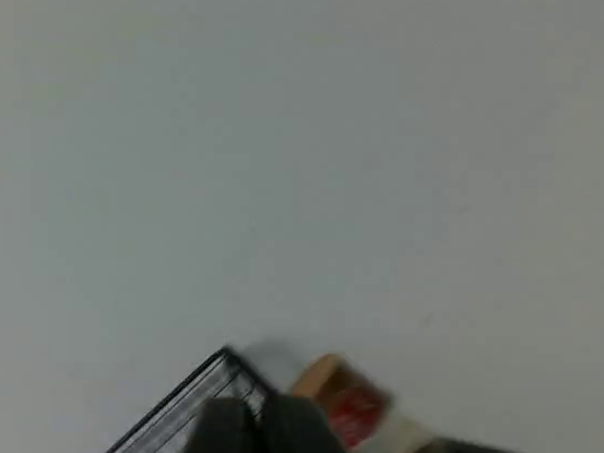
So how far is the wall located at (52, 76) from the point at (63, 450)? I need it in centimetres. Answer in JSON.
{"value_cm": 23.2}
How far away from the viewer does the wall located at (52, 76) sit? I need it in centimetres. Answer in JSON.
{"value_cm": 55.3}
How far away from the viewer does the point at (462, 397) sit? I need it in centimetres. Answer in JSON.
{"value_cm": 58.8}
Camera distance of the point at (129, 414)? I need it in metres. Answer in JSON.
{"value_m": 0.602}
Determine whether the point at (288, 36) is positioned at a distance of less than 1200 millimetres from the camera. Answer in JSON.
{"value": true}
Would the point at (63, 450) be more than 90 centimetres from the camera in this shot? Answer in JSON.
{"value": false}
